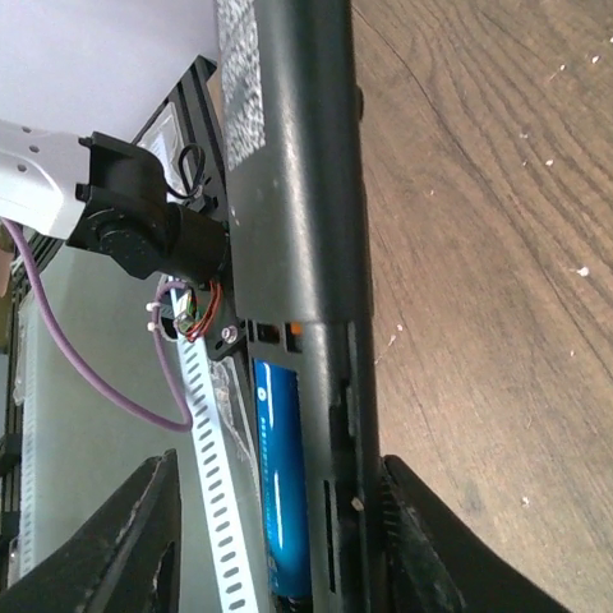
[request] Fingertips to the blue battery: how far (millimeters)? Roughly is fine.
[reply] 15 mm
